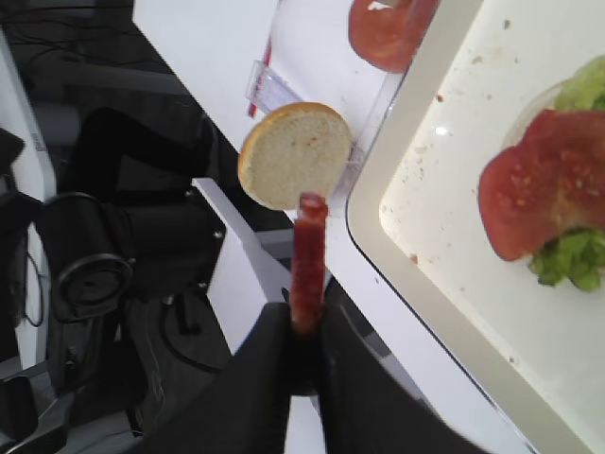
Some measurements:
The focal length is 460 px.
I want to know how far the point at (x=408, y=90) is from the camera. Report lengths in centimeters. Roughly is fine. 28
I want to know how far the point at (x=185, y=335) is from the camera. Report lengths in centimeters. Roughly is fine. 215
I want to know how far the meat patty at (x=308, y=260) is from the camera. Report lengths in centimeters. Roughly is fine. 11
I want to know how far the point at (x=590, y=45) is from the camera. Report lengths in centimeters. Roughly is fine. 22
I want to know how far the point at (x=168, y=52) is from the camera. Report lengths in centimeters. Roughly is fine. 60
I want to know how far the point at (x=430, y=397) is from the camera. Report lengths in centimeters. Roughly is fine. 31
